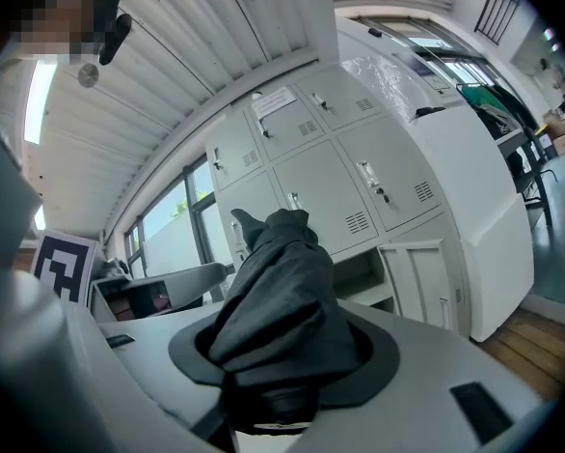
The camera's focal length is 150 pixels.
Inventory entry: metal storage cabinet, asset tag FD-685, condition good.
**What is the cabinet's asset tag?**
FD-685

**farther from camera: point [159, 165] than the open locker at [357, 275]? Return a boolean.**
true

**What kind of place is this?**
It is an indoor room with a corrugated ceiling, windows and metal storage units.

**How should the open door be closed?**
Push it gently until it shuts.

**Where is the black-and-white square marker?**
It is at the left, next to the windows and in front of a pale wall.

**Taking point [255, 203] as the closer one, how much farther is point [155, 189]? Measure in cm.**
122cm

